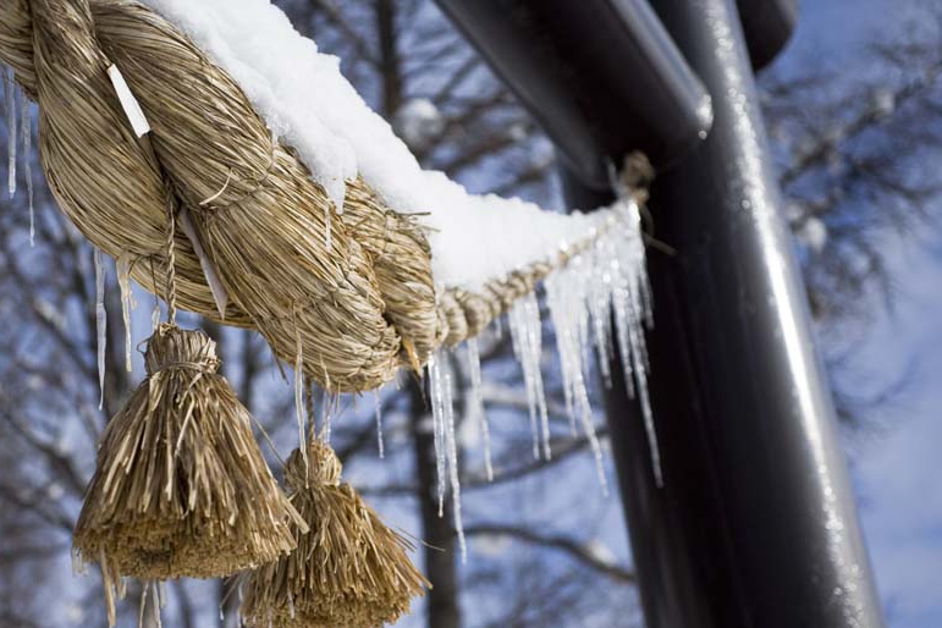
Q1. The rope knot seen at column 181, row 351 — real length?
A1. Based on the photo, the length of the rope knot seen at column 181, row 351 is estimated at 0.09 m.

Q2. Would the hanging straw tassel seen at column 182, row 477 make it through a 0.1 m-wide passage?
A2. No.

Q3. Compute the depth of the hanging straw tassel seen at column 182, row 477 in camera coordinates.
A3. The hanging straw tassel seen at column 182, row 477 sits 1.50 m from the camera.

